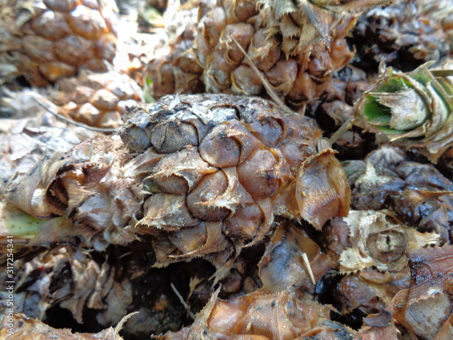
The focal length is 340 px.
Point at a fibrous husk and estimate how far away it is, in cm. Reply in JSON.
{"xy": [380, 242], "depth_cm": 17.1}
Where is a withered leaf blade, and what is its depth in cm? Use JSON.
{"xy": [322, 188], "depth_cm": 16.5}
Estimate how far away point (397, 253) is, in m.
0.167
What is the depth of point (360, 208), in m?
0.182
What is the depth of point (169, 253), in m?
0.161
